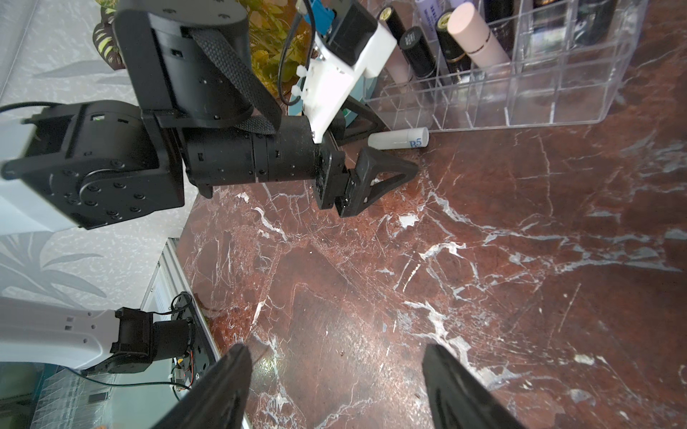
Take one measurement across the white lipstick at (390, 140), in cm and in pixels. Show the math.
True span ≈ 7.1 cm
Edge pixels: (367, 143), (429, 136)
Span in the image = sqrt((429 - 367)^2 + (143 - 136)^2) = 62 px
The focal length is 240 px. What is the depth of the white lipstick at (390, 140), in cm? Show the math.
Distance from the camera = focal length * true span / span in the image = 240 * 7.1 / 62 = 27.5 cm
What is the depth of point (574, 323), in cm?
16.8
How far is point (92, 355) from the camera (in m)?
0.34
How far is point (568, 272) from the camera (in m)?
0.18
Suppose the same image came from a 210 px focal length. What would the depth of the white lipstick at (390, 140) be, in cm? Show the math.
Distance from the camera = focal length * true span / span in the image = 210 * 7.1 / 62 = 24.0 cm
